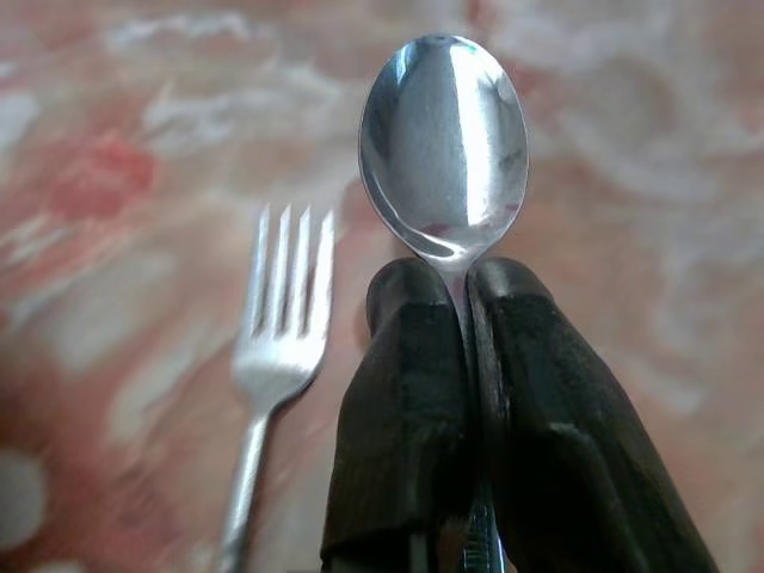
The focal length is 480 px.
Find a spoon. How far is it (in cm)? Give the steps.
Location: (444, 143)
Endpoints: (376, 210), (518, 210)
Size in the image = 518 - 376 = 142 px
Actual size ~ 3.7 cm
Distance = focal length * actual size / size in the image = 480 * 3.7 / 142 = 12.5 cm
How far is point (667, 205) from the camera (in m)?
0.166
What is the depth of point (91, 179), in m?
0.159
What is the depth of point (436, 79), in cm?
11.8
